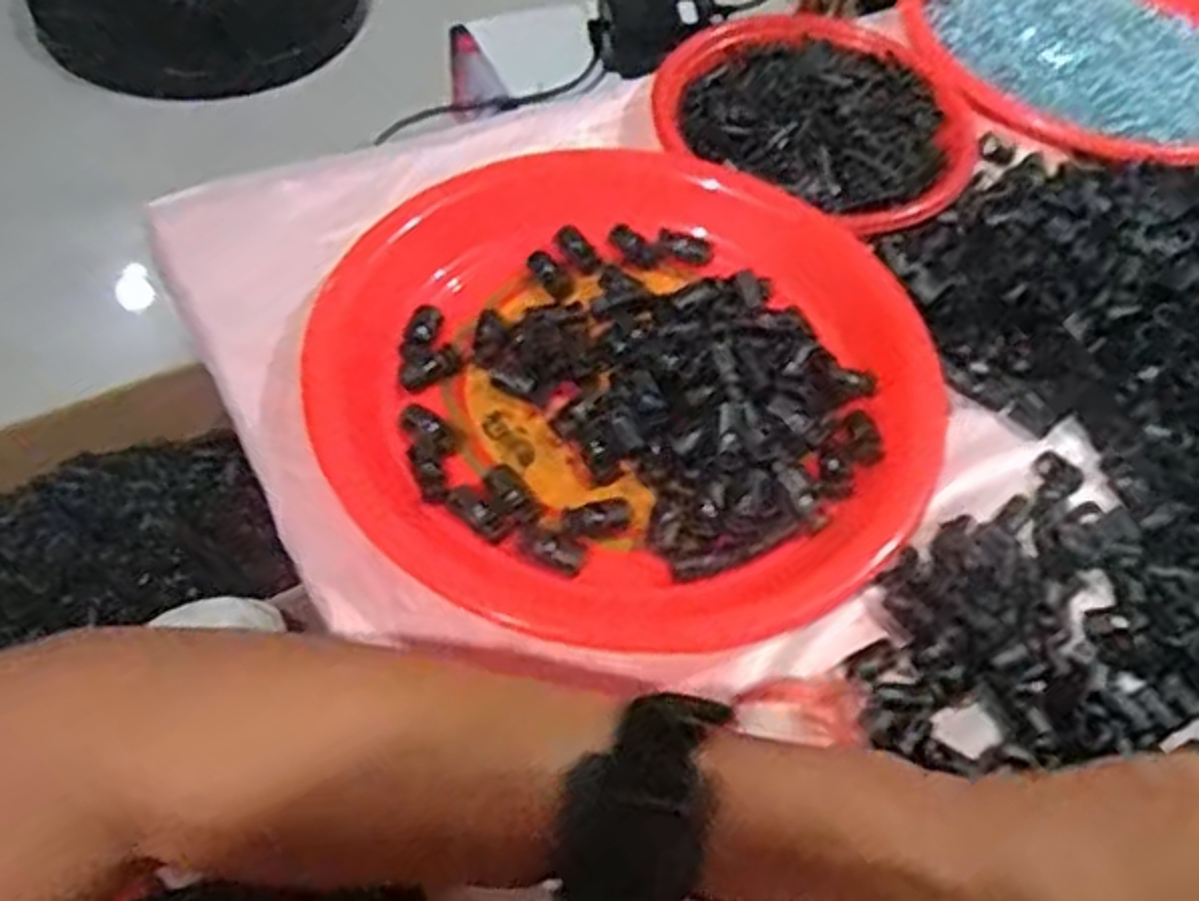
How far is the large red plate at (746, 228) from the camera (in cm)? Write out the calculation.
Opposite edges: (298, 392), (948, 396)
Real span ≈ 28.1 cm
Span in pixels = √((948 - 298)² + (396 - 392)²) = 650 px
Focal length ≈ 1150 px
Depth = focal length · real span / span in pixels = 1150 · 28.1 / 650 = 49.7 cm
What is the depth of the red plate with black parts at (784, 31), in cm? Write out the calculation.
Opposite edges: (676, 48), (970, 178)
Real span ≈ 16.9 cm
Span in pixels = √((970 - 676)² + (178 - 48)²) = 321 px
Depth = focal length · real span / span in pixels = 1150 · 16.9 / 321 = 60.5 cm
